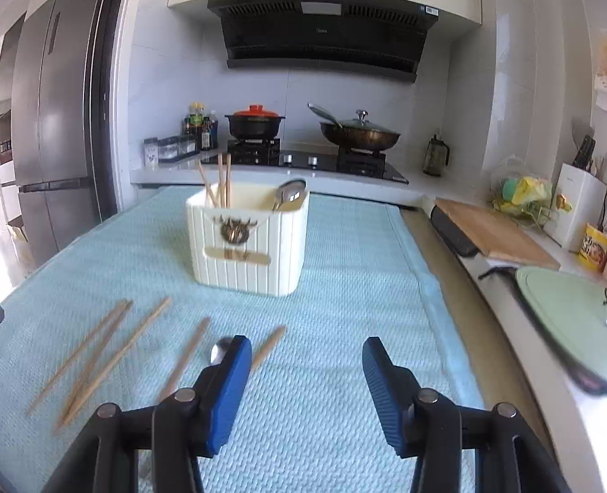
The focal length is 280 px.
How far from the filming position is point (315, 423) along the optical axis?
0.715 feet

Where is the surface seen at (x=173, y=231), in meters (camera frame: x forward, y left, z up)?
(0.565, 0.285, 0.038)

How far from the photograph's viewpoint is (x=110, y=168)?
0.799 m

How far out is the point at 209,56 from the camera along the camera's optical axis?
115.5 centimetres

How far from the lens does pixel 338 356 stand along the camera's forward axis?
299 millimetres

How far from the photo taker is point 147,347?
10.82 inches

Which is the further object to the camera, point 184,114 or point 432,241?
point 184,114

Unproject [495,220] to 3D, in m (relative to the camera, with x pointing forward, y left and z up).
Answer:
(0.574, -0.480, 0.074)

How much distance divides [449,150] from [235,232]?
112.6 centimetres

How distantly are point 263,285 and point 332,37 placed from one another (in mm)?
1133

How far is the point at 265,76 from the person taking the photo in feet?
3.914

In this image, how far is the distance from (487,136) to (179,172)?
106.5cm

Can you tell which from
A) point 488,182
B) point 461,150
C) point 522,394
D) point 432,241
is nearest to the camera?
point 522,394

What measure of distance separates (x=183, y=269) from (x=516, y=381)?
534 mm

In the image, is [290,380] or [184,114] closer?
[290,380]

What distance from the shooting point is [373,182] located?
83.3cm

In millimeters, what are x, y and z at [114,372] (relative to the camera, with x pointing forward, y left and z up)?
(231, 211, -135)

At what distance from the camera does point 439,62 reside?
3.413ft

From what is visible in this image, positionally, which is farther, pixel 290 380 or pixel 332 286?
pixel 332 286

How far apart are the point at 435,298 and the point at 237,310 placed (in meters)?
0.307

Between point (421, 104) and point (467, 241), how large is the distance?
1.010 meters

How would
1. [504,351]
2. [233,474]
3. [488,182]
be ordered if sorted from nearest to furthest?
1. [233,474]
2. [504,351]
3. [488,182]

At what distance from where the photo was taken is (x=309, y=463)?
180 mm
